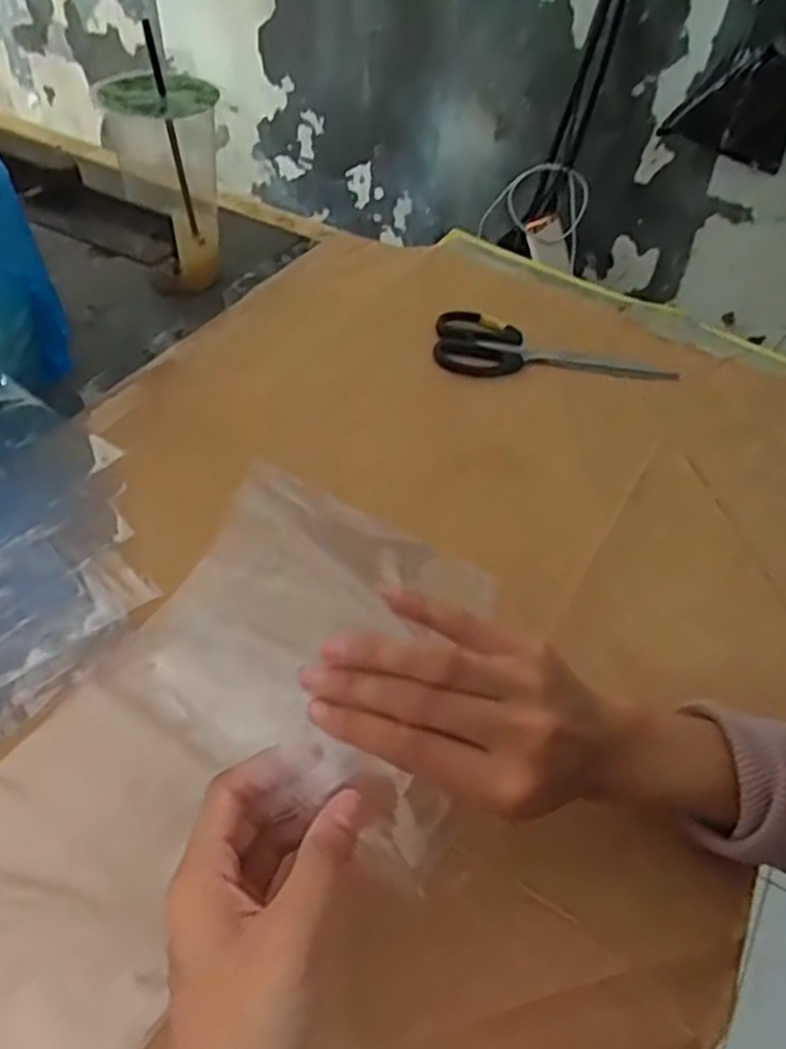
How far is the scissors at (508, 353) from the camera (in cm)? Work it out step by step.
Opposite edges: (435, 329), (679, 378)
Real size across the view ≈ 20.6 cm
Size in the image = √((679 − 435)² + (378 − 329)²) = 249 px
Focal length ≈ 760 px
Distance = focal length × real size ÷ size in the image = 760 × 20.6 ÷ 249 = 62.9 cm
